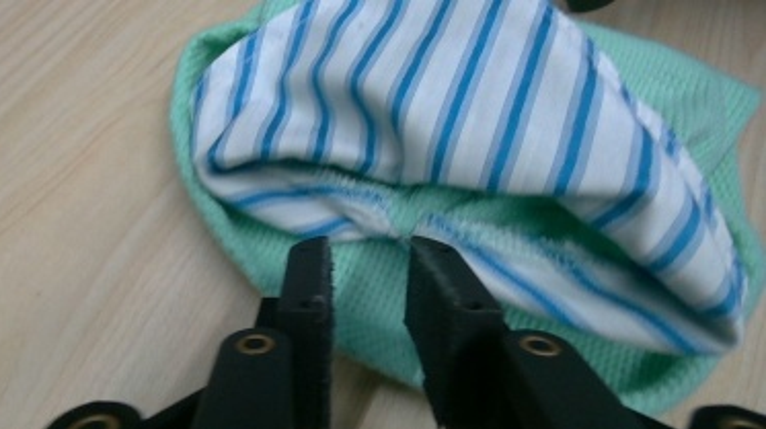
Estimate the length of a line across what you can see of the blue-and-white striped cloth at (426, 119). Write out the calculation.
Physical size ≈ 13.3 cm
Edges: (223, 51), (724, 219)
Size in pixels = √((724 − 223)² + (219 − 51)²) = 528 px
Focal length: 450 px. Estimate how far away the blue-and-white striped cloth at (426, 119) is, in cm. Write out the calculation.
Distance from the camera = focal length × physical size ÷ size in pixels = 450 × 13.3 ÷ 528 = 11.3 cm
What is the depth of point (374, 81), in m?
0.12
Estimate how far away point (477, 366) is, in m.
0.07
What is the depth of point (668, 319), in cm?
10.5
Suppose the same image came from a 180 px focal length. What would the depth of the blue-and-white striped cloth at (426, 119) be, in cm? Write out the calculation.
Distance from the camera = focal length × physical size ÷ size in pixels = 180 × 13.3 ÷ 528 = 4.5 cm
